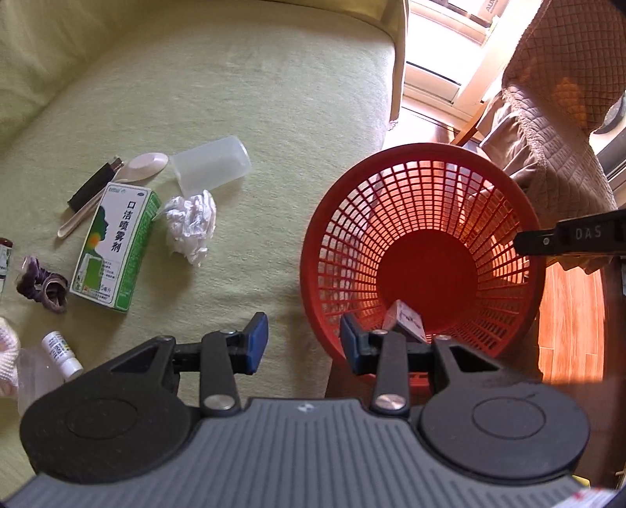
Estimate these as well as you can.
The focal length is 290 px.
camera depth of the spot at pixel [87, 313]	22.3 centimetres
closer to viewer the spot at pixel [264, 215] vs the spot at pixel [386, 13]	The spot at pixel [264, 215]
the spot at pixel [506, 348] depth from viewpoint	19.7 centimetres
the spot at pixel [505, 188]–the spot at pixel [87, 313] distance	40.5 centimetres
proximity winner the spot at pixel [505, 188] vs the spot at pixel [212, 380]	The spot at pixel [212, 380]
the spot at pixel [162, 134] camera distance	31.6 centimetres
